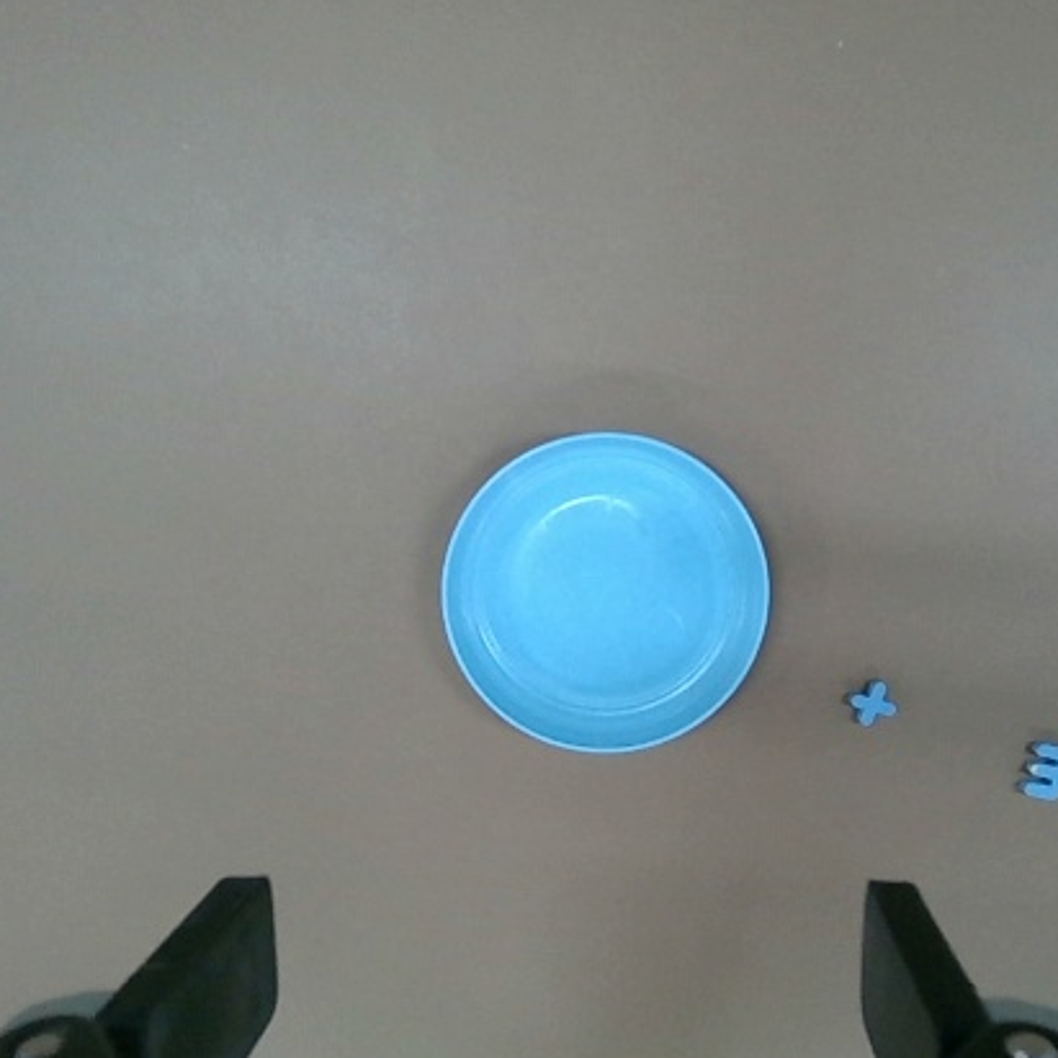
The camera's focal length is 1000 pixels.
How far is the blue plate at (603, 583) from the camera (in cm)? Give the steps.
Actual span ≈ 19.9 cm
Edge pixels: (444, 592), (768, 592)
Span in the image = 768 − 444 = 324 px
Depth = focal length × actual span / span in the image = 1000 × 19.9 / 324 = 61.4 cm
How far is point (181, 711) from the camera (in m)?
0.643
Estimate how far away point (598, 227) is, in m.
0.599
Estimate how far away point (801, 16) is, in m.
0.582
